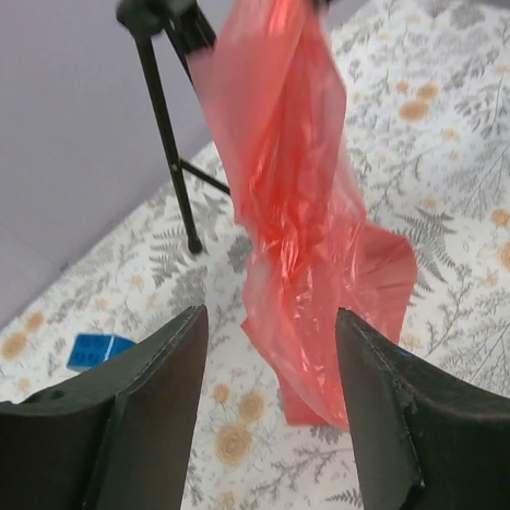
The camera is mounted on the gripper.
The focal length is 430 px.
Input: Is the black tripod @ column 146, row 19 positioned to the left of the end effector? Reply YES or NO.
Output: YES
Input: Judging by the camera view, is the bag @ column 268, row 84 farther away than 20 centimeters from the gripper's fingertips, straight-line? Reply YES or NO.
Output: NO
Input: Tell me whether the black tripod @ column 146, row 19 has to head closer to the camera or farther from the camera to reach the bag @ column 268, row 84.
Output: closer
